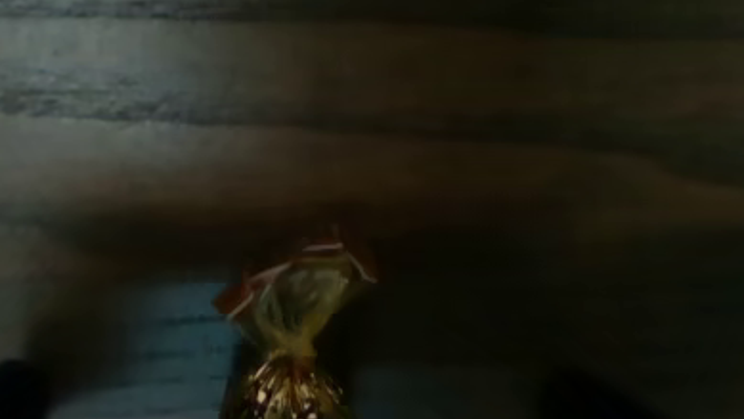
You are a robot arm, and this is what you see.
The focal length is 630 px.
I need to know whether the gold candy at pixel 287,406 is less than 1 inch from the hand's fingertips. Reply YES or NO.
YES
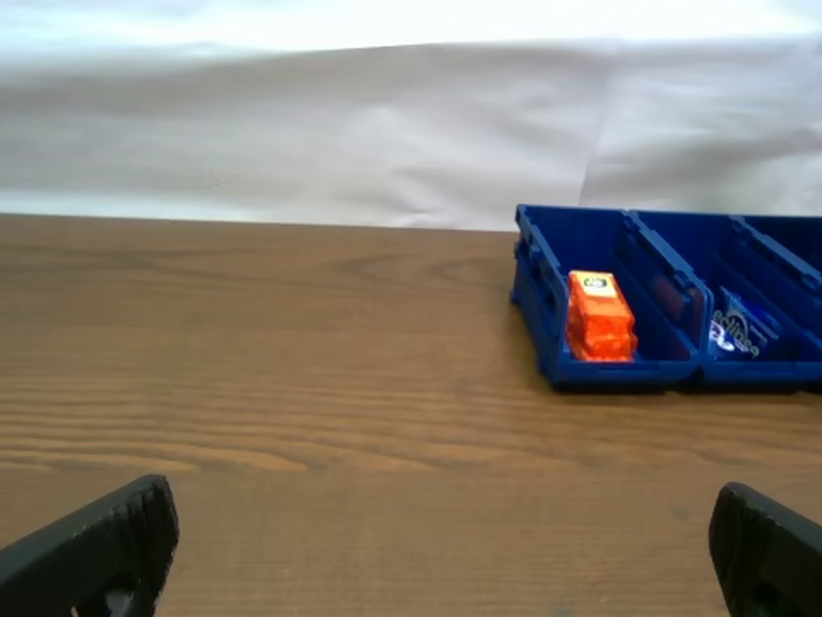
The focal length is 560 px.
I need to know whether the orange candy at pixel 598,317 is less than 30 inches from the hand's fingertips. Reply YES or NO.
YES
